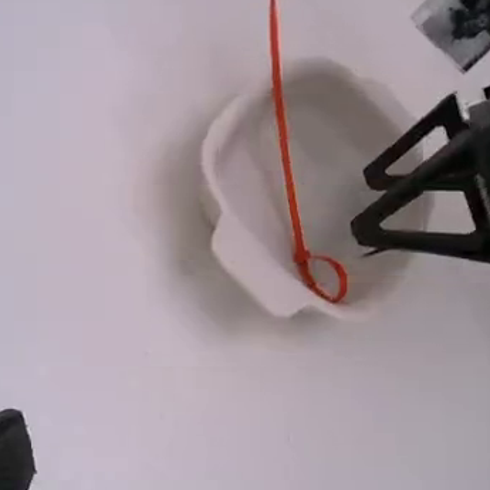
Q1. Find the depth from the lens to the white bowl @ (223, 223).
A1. 27.9 centimeters

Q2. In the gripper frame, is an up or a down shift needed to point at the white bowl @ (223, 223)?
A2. down

